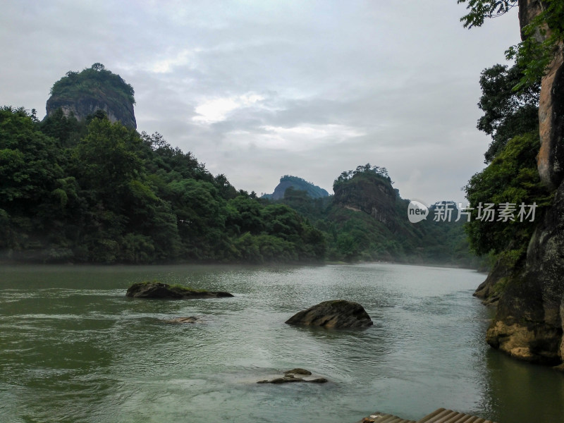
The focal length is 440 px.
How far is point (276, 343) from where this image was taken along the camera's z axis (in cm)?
1189

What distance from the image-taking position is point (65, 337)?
11094 mm

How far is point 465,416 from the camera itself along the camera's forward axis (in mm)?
6250

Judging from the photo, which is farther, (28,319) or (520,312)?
(28,319)

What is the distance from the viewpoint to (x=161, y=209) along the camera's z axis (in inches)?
2062

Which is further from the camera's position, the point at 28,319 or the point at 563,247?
the point at 28,319

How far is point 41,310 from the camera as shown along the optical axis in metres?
14.9

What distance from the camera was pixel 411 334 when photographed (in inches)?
560

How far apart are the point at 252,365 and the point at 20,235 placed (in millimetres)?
31781

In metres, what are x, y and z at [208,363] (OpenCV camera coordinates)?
(-1.59, 3.29, 9.49)

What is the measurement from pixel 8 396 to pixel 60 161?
3726 cm

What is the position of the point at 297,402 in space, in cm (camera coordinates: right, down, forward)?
(25, 318, 730)

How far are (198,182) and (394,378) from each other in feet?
196

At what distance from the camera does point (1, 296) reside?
57.8ft

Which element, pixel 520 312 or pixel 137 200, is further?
pixel 137 200

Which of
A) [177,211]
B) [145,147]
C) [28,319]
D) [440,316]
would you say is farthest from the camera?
[145,147]

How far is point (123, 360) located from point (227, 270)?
39390 millimetres

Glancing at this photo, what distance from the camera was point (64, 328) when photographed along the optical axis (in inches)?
477

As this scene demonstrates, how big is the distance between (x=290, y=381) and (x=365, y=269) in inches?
2535

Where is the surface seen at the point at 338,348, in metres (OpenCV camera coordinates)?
(1.50, 3.63, 11.61)

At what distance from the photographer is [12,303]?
16.0 metres

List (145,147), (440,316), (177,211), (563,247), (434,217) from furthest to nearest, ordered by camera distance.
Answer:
1. (145,147)
2. (177,211)
3. (434,217)
4. (440,316)
5. (563,247)

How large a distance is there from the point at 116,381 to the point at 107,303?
10.4 m
